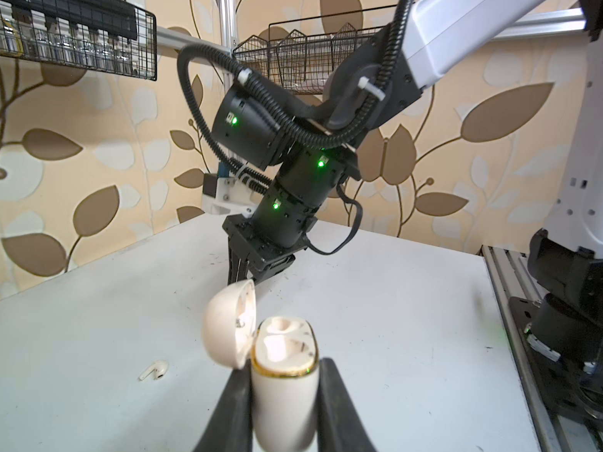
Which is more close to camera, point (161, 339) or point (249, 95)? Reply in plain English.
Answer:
That would be point (249, 95).
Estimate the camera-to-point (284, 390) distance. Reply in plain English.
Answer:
I'd say 0.072 m.
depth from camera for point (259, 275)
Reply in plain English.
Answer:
I'd say 0.261 m.
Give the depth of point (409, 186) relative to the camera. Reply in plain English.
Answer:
It's about 0.674 m away.
